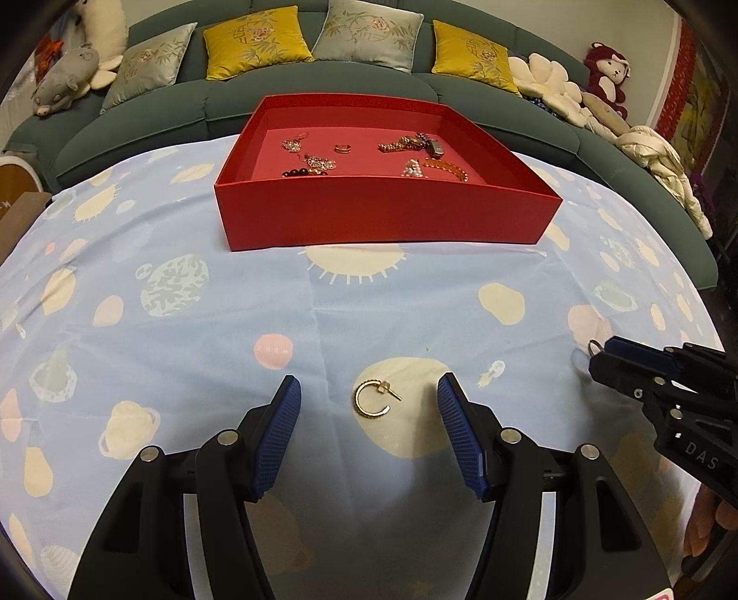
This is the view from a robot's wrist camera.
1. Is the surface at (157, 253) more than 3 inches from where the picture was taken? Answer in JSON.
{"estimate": true}
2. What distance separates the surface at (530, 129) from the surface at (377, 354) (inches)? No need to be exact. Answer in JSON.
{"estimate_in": 43}
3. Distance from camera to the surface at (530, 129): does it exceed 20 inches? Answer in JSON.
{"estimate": true}
